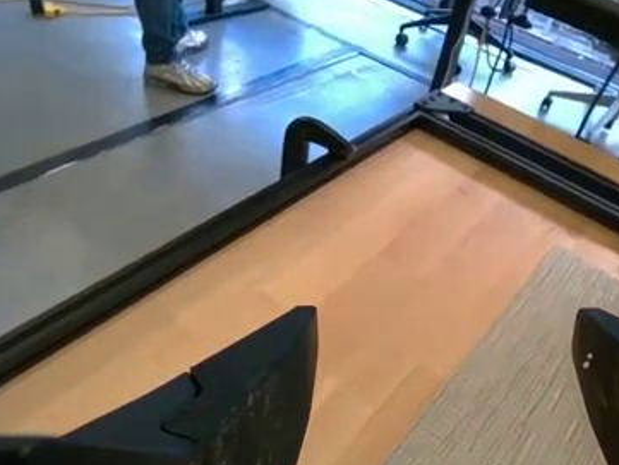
Operator: Depth estimate for the spot at 72,332, please. [meters]
Robot: 0.41 m
Operator: Depth estimate for the spot at 463,167, please. [meters]
Robot: 0.66 m
Operator: Depth estimate for the spot at 463,157, please. [meters]
Robot: 0.68 m
Operator: Depth estimate for the spot at 371,9, please. [meters]
Robot: 3.70 m
